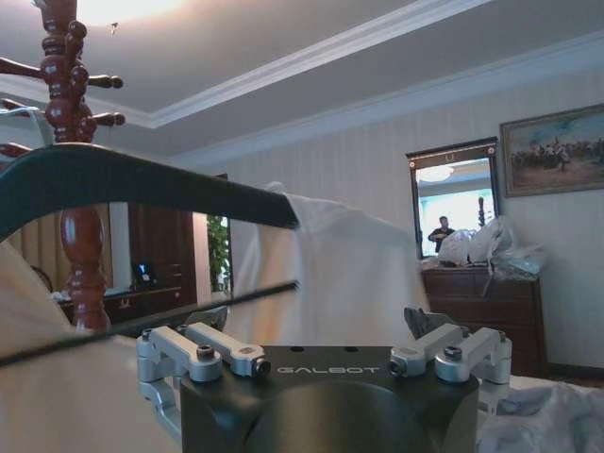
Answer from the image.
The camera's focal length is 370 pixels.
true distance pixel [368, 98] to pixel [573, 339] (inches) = 102.8
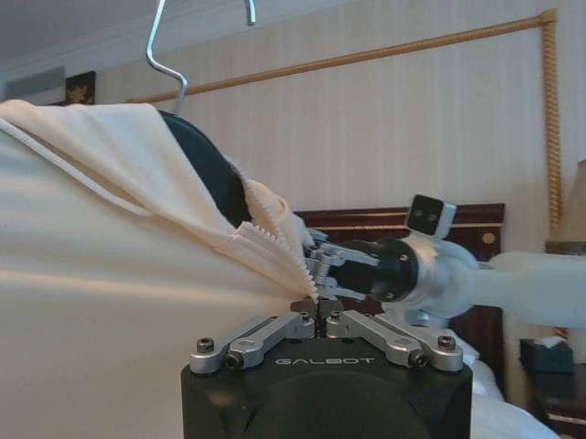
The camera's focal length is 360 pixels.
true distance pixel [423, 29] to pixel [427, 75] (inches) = 9.4
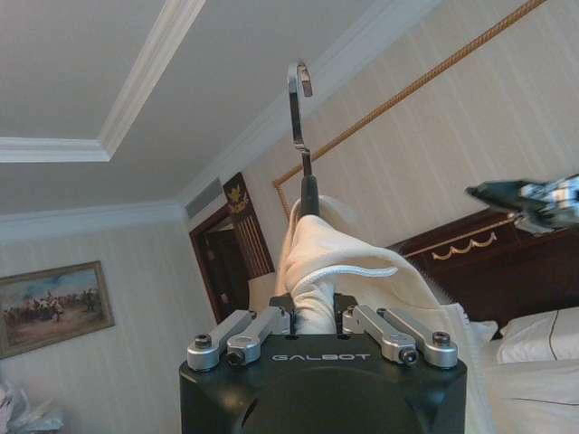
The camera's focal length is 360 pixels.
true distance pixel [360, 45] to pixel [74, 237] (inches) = 112.6
